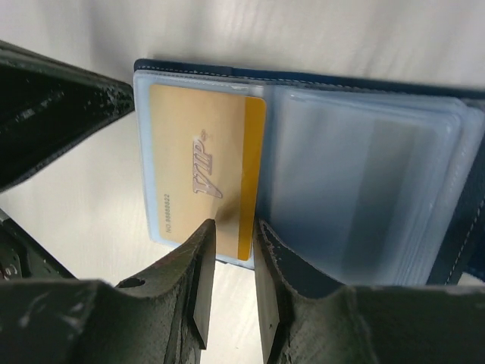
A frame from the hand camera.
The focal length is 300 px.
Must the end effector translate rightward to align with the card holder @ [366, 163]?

yep

